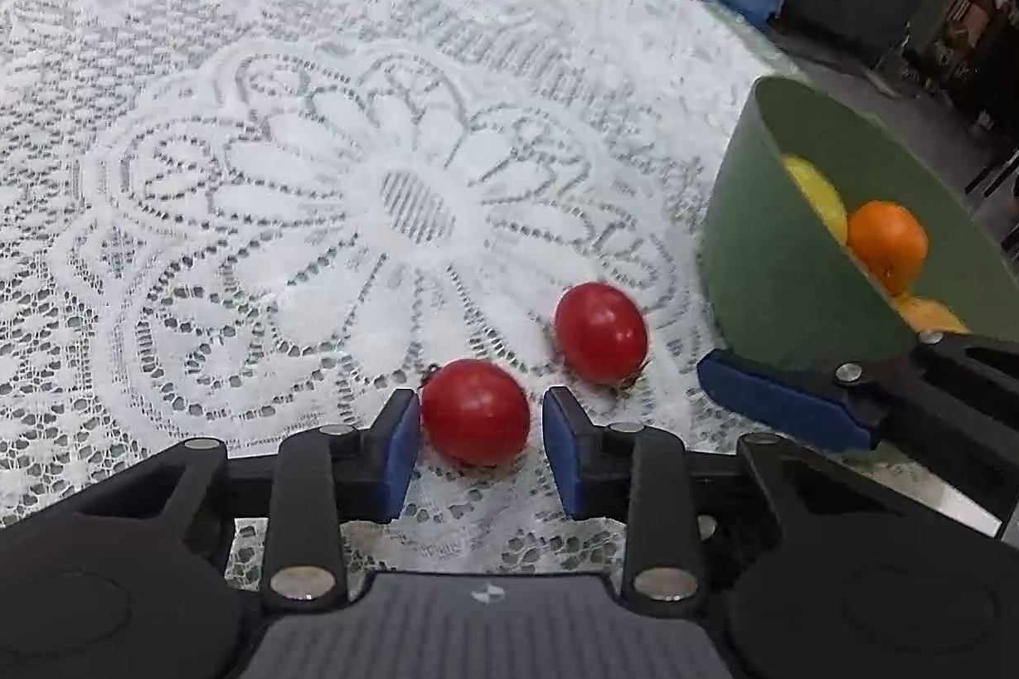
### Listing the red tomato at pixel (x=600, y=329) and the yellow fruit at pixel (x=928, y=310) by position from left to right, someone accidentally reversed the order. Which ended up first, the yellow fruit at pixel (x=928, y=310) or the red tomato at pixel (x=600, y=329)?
the yellow fruit

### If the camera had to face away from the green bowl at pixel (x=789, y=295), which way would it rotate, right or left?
left

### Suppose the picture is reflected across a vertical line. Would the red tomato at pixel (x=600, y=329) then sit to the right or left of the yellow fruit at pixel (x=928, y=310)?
right

